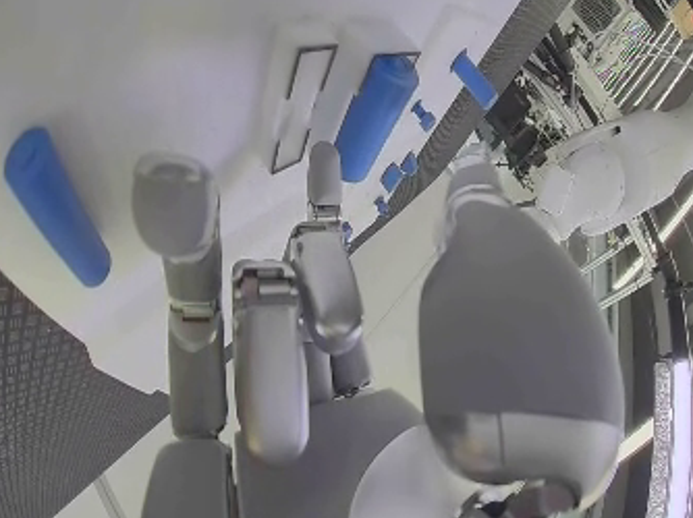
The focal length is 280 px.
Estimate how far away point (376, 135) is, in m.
0.135
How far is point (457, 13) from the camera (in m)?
0.165
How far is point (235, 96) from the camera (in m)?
0.089
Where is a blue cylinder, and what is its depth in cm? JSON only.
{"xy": [389, 83], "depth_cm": 11.3}
